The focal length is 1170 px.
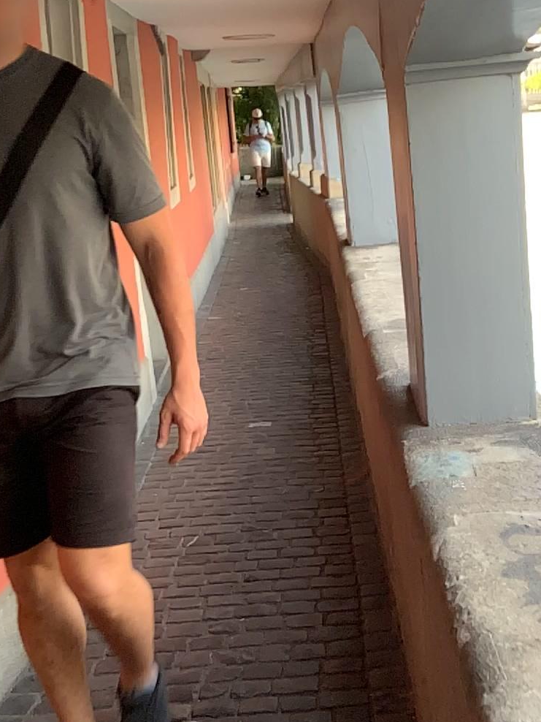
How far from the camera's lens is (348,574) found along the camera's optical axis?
3.49m

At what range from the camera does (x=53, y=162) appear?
2149 millimetres

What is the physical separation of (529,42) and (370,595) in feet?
5.26

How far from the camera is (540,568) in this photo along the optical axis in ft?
6.36

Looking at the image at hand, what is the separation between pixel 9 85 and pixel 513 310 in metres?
1.27

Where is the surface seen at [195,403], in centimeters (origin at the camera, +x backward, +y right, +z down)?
(-227, -14, 8)

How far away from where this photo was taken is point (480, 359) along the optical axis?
109 inches

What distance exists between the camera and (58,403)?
222cm

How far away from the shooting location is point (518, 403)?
281cm

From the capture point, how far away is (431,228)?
9.02 feet

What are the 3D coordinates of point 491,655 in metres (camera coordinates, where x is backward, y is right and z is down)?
(-1.65, 0.32, 0.42)

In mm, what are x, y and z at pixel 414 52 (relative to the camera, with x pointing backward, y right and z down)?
(-2586, 320, -680)

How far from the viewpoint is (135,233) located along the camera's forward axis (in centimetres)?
229

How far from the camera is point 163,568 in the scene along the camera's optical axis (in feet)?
12.1
